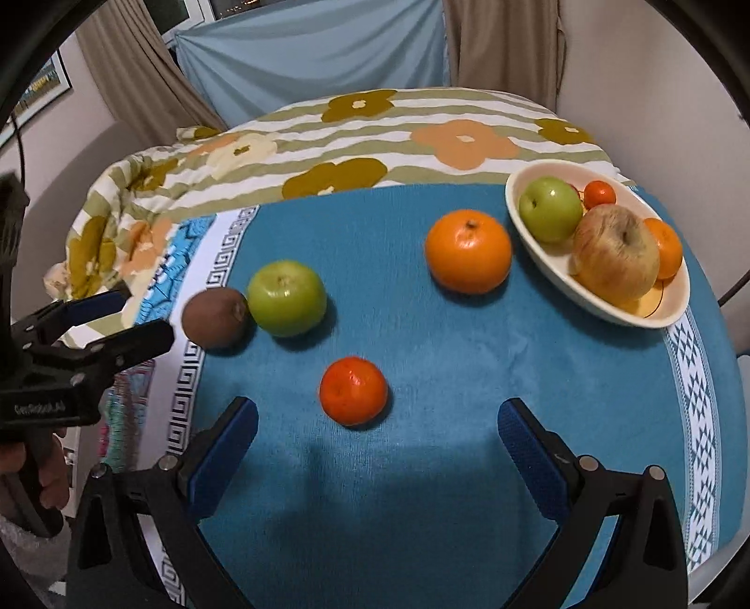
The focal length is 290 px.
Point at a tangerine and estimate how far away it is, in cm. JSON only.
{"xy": [354, 391], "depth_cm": 14.5}
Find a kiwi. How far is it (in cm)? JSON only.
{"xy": [213, 317], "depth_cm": 18.2}
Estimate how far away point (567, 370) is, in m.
0.158
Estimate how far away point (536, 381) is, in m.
0.160
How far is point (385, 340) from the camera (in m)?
0.190
